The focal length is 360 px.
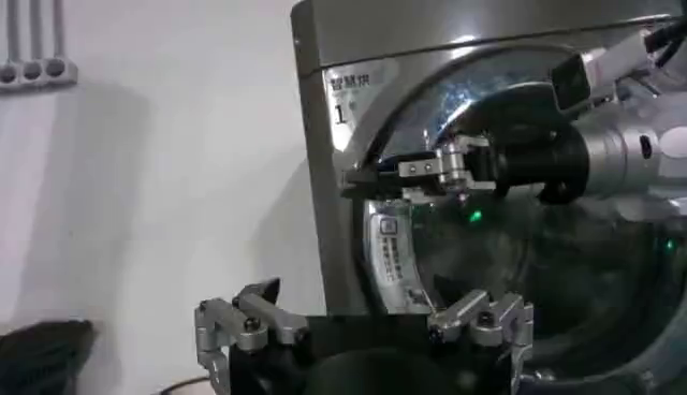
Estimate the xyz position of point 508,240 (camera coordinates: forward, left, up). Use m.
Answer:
(0.589, -0.273, -0.065)

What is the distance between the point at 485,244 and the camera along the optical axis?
587 mm

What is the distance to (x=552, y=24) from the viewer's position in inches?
23.91

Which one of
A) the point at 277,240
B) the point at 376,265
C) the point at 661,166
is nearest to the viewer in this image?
the point at 661,166

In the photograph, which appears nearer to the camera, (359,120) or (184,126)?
(359,120)

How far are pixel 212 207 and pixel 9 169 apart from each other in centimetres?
79.8

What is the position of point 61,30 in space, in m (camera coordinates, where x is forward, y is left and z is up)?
(1.364, 1.095, 0.664)

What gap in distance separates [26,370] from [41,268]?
1.289 feet

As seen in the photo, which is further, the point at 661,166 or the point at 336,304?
the point at 336,304

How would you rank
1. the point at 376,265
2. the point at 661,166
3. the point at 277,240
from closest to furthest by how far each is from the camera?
the point at 661,166
the point at 376,265
the point at 277,240

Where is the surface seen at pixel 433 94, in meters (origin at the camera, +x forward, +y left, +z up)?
(0.582, -0.146, 0.176)

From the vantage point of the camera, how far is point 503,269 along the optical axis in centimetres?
58.8

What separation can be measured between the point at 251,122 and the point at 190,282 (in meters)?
0.590

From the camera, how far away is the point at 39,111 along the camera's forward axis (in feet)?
4.352

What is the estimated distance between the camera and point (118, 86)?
4.330ft

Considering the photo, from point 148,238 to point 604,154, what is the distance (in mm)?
1304

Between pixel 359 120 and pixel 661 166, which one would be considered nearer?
pixel 661 166

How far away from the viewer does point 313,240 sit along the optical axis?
1187mm

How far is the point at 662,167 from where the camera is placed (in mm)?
291

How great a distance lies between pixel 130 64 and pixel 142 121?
23.8 cm

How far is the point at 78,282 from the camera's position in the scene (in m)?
1.219

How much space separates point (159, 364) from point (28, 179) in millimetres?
837

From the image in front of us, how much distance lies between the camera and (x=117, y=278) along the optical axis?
3.972 ft
